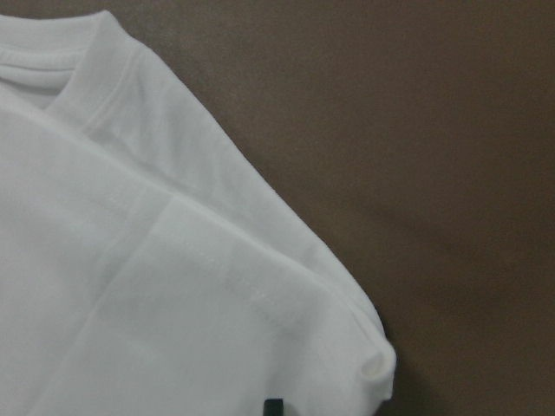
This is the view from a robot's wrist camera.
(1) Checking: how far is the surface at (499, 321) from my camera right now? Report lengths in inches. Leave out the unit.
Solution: 5.8
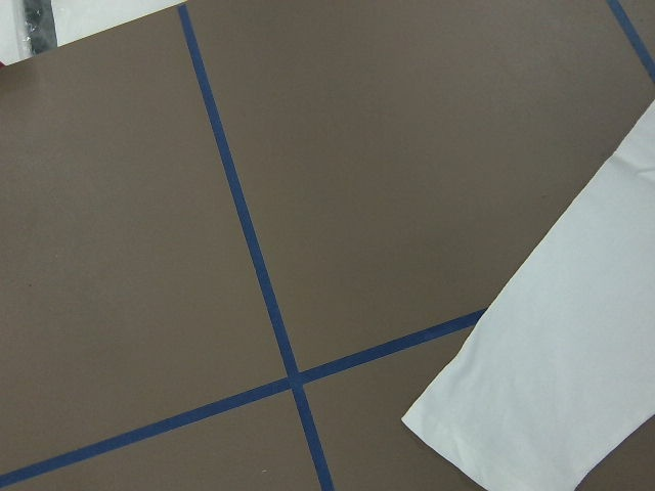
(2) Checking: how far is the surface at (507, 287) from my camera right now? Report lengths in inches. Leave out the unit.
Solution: 15.9
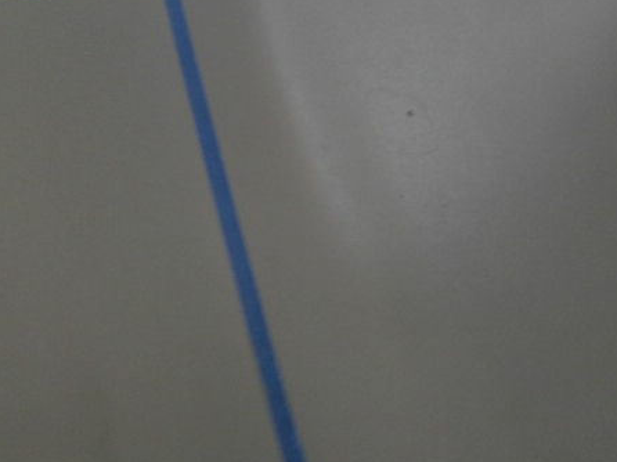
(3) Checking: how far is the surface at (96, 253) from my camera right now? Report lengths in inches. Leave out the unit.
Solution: 12.6
